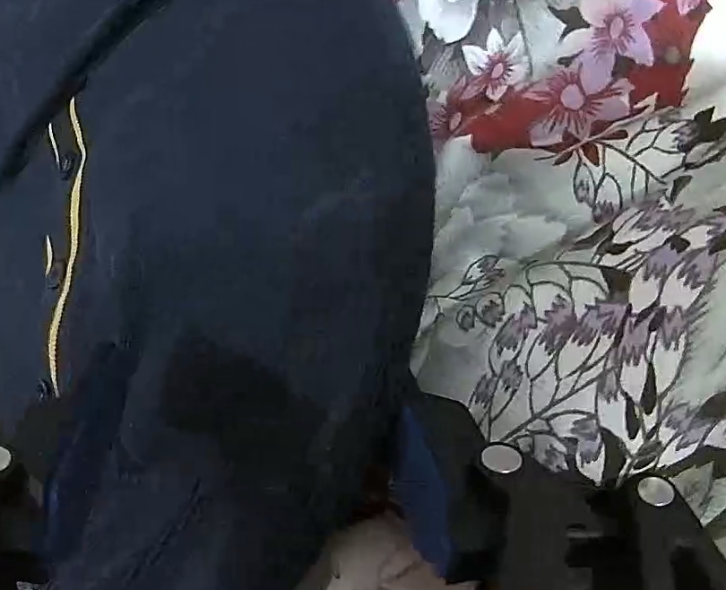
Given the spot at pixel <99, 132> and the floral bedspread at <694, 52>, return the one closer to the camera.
The floral bedspread at <694, 52>
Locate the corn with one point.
No corn visible
